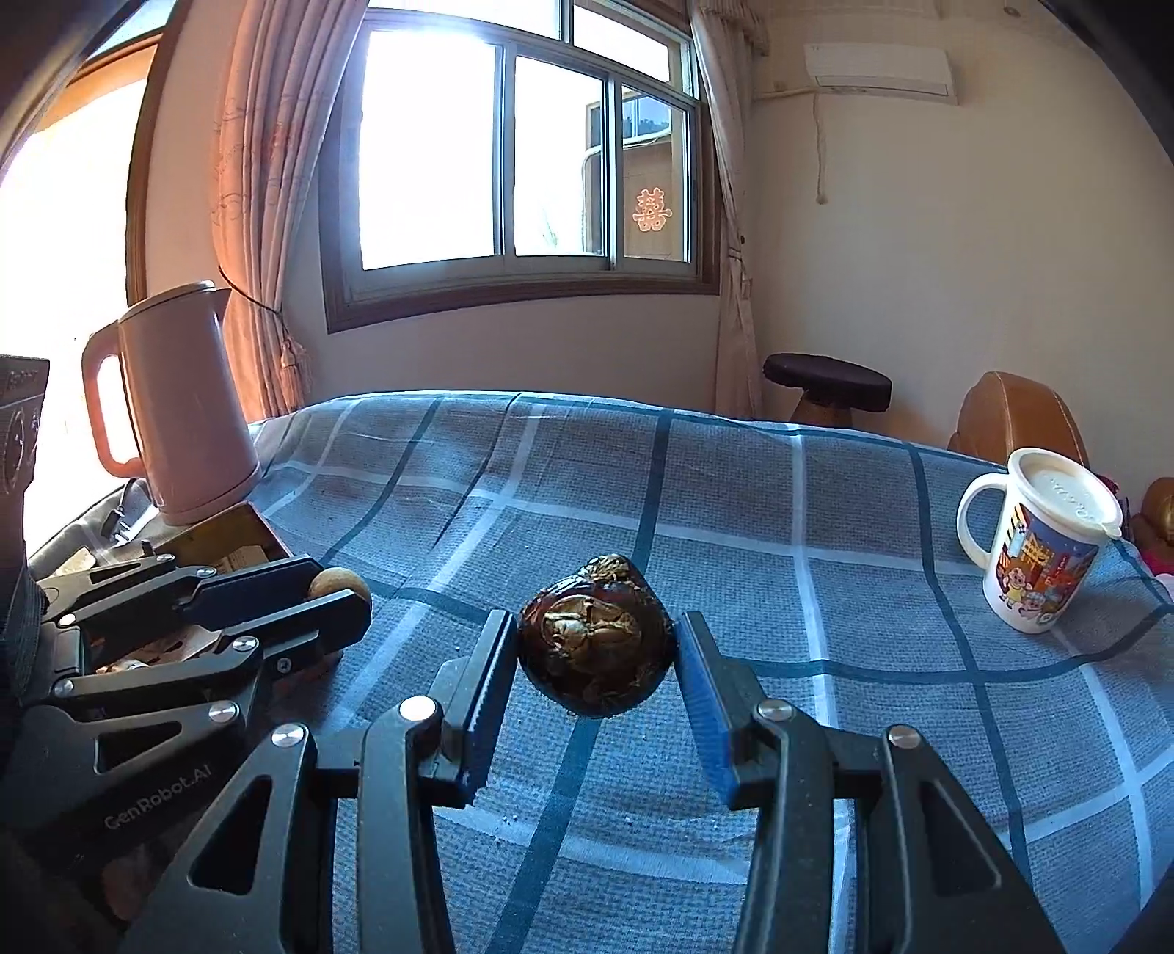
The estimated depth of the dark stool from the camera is 64.2 inches.
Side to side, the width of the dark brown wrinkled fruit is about 1.6 inches.
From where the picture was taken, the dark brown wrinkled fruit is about 4.2 inches away.
